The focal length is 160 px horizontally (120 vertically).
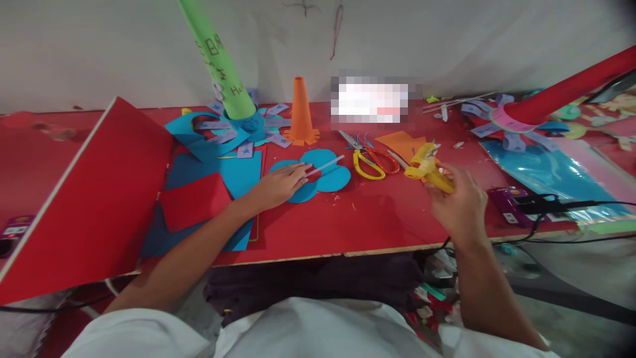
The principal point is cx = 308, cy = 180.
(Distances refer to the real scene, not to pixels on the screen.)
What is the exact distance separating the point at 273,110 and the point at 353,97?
0.332m

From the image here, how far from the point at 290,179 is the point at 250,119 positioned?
0.240 meters

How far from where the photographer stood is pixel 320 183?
355 mm

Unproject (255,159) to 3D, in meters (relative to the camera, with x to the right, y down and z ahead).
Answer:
(-0.134, -0.070, 0.397)

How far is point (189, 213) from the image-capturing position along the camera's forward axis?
0.333 m

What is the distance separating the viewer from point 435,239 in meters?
0.329

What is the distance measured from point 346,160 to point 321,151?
71mm

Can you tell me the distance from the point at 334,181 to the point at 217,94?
13.54 inches

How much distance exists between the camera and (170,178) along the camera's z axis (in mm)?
376

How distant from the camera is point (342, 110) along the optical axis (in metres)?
0.614

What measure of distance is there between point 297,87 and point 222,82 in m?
0.153

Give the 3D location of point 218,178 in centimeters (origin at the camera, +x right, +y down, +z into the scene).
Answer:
(-21.4, -0.8, 37.4)

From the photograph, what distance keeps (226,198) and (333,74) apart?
48.8cm

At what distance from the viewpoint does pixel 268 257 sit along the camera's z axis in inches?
11.92

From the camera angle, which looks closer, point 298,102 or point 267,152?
point 298,102

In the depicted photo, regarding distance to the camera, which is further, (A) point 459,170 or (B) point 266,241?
(B) point 266,241

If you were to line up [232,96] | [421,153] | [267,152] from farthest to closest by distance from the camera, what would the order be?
[267,152], [232,96], [421,153]

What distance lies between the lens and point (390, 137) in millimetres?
442

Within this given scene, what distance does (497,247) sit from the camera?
1.039 m

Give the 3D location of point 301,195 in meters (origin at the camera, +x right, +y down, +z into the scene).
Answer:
(-0.016, 0.041, 0.347)

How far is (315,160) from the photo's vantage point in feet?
1.270

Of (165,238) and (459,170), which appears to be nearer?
(459,170)

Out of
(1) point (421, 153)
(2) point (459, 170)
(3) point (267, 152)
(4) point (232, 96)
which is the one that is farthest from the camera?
(3) point (267, 152)
